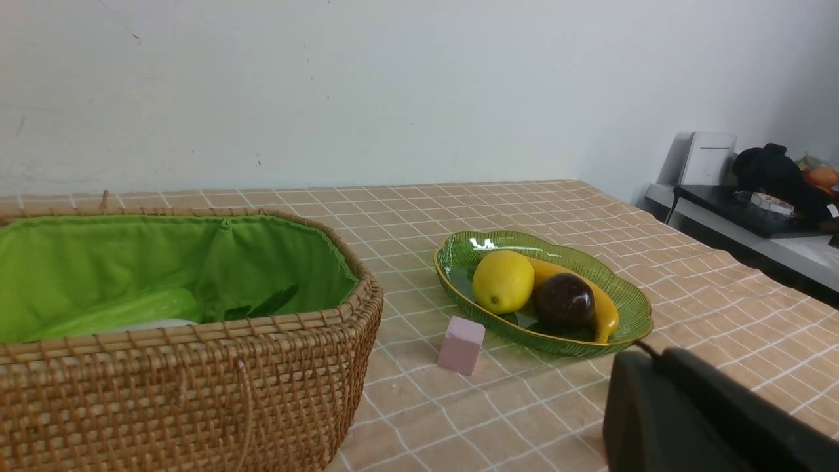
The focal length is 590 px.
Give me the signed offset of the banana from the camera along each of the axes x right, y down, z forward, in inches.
(5.2, 1.1, 25.4)
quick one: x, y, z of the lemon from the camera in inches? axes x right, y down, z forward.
(3.1, 1.4, 23.6)
